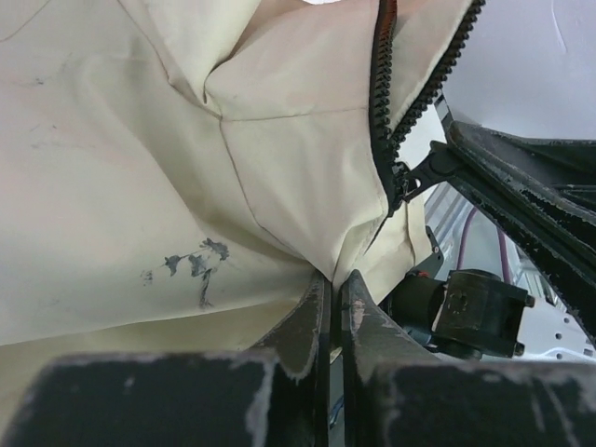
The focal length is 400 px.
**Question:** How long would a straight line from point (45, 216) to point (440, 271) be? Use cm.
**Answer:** approx. 48.6 cm

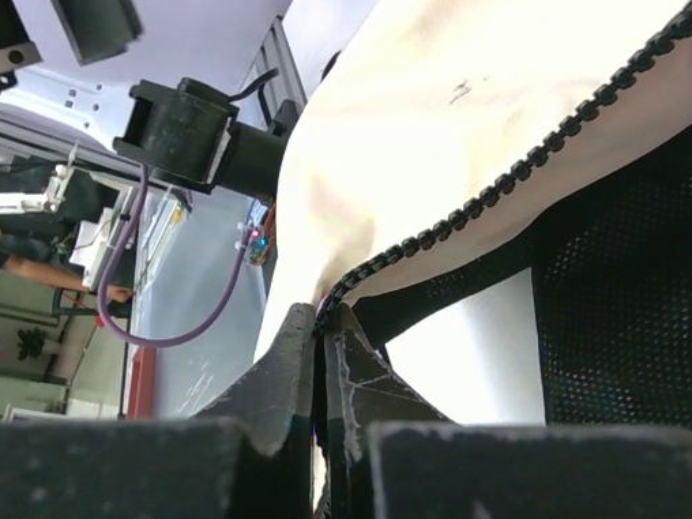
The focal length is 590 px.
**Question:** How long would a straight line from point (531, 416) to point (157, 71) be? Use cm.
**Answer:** approx. 70.6 cm

